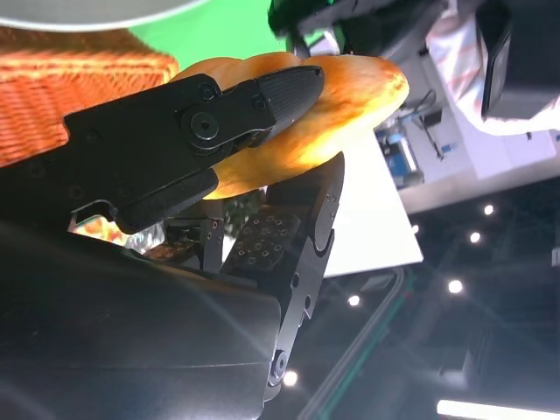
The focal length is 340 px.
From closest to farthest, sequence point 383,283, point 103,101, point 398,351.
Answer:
point 103,101 → point 398,351 → point 383,283

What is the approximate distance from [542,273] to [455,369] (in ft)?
4.083

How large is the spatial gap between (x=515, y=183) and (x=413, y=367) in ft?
8.665

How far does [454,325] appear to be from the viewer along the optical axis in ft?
9.607

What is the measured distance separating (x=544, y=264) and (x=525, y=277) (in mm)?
220

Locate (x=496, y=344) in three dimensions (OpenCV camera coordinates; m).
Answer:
(1.648, 1.048, 2.607)

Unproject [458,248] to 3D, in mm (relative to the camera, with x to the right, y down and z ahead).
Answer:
(1913, 437, 3715)

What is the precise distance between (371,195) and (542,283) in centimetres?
199.9

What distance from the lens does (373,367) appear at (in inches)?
114.24

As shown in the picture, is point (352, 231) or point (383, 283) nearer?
point (352, 231)

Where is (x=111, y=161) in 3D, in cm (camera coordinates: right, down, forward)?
(-3.5, -1.0, 6.9)

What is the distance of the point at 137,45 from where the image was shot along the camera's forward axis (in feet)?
0.840

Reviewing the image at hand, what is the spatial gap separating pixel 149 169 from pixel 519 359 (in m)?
3.143

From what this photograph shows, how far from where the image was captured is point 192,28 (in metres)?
0.397

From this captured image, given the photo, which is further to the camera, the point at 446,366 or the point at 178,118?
the point at 446,366

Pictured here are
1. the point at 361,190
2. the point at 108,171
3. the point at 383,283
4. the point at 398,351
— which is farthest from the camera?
the point at 383,283

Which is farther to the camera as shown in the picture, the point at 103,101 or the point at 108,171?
the point at 103,101

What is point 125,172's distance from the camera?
0.070 meters

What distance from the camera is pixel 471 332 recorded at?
279.5cm

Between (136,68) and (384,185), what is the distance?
1.952m

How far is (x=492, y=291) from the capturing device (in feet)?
10.051

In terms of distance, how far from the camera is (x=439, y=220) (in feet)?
14.253

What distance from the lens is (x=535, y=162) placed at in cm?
384.0
